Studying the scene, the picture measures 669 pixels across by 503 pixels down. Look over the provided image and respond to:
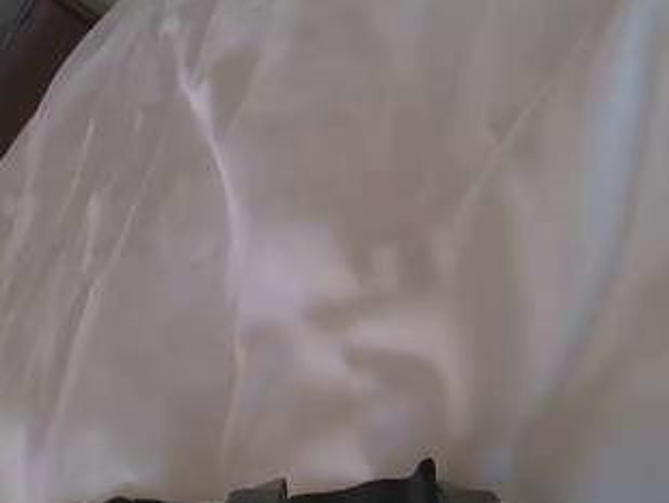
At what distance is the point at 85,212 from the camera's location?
67.6cm

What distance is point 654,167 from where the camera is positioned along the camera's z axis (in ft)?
0.656

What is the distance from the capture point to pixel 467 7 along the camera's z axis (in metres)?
0.316

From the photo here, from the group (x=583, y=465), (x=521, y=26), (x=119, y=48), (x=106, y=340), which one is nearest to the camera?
(x=583, y=465)

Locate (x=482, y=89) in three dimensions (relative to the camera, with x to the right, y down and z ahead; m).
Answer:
(0.048, -0.052, 0.280)

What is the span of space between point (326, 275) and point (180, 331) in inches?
4.47

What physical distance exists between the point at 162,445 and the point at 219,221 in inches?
4.79

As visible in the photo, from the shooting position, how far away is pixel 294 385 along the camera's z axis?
0.293m

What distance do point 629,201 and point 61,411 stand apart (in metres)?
0.328

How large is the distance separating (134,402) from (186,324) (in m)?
0.043

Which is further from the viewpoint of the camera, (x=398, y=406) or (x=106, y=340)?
(x=106, y=340)

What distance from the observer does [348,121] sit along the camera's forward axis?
0.349 m

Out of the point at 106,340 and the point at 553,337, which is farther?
the point at 106,340

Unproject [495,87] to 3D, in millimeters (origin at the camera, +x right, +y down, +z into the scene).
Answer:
(51, -52, 275)

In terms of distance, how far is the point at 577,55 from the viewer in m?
0.248

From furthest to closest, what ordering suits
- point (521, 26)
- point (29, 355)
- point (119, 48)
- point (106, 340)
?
point (119, 48)
point (29, 355)
point (106, 340)
point (521, 26)

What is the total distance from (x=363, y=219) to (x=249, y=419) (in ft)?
0.276

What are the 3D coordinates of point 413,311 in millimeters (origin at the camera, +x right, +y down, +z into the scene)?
(23, 18, 253)

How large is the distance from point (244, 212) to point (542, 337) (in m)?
0.213

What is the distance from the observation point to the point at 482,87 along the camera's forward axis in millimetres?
281

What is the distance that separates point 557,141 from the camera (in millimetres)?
235

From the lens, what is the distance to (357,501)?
22.8 centimetres
